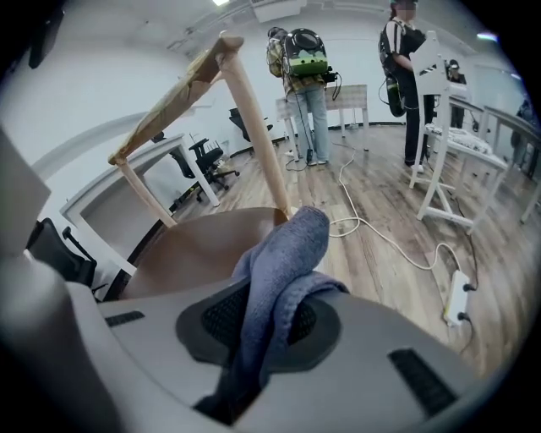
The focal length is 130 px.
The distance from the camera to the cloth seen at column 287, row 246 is 8 centimeters.
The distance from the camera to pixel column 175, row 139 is 81 centimeters.
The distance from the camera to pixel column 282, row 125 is 265 centimeters.
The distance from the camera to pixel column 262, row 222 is 21 centimeters.
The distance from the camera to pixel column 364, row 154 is 115 centimeters.
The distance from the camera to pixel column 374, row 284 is 37 centimeters.
